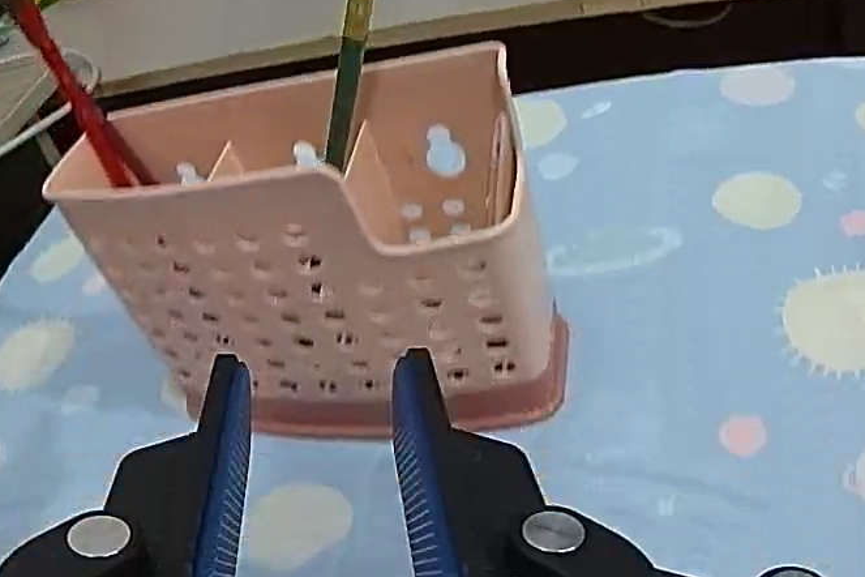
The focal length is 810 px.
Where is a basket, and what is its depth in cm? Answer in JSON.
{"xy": [264, 255], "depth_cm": 29.5}
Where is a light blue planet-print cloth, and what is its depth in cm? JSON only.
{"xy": [851, 355], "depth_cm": 27.9}
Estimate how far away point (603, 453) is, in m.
0.296
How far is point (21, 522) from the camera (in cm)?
36.7
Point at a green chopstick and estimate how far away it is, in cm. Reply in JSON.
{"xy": [359, 8], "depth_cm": 23.8}
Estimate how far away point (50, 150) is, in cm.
75.6
